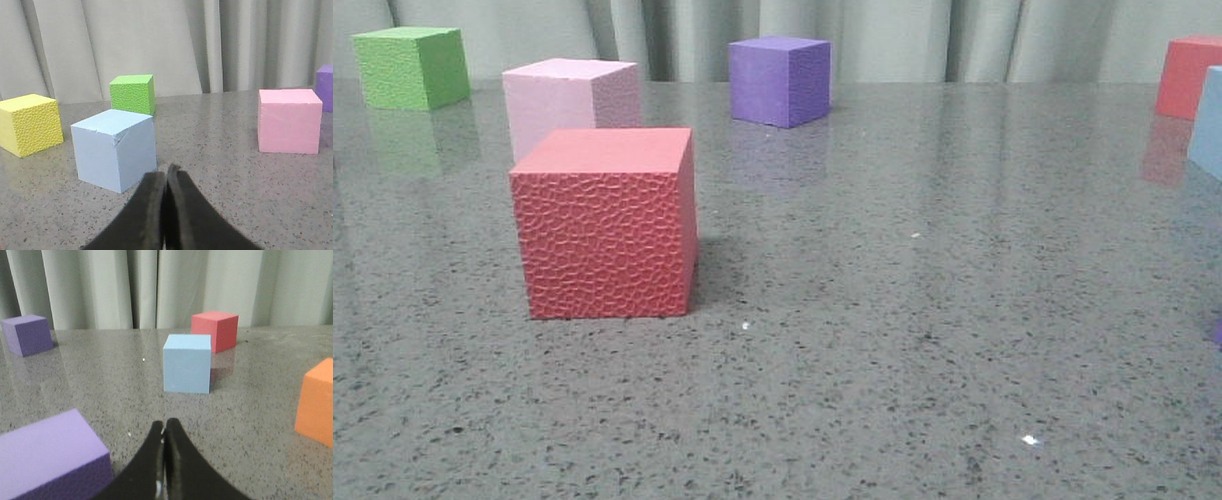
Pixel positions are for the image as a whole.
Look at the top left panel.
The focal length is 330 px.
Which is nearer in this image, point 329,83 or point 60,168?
point 60,168

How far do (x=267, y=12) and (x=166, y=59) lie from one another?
0.22 metres

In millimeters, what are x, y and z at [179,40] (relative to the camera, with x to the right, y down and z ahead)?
(25, -160, 623)

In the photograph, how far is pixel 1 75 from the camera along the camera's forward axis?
610mm

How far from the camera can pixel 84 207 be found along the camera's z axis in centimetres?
30.1

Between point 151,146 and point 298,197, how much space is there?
0.15m

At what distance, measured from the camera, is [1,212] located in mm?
303

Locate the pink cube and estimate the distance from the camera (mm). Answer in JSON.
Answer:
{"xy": [289, 120], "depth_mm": 367}

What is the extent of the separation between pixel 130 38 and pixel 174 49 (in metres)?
0.09

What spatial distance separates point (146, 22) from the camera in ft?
2.00

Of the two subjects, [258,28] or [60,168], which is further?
[258,28]

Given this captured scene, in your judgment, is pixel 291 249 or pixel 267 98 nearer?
pixel 291 249

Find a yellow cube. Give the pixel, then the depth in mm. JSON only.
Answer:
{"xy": [26, 124], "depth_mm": 408}

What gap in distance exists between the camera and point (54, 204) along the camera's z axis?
31.0cm

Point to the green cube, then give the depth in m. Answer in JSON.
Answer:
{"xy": [132, 93], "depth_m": 0.506}

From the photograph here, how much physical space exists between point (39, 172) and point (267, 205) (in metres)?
0.24

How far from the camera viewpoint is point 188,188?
4.21 inches

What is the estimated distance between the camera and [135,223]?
82 millimetres

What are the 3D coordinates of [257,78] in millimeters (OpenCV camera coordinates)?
(185, -94, 675)

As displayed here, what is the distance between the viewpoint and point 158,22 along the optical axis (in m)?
0.61
